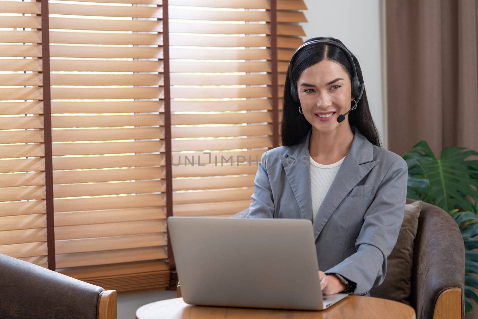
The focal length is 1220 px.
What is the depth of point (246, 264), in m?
2.107
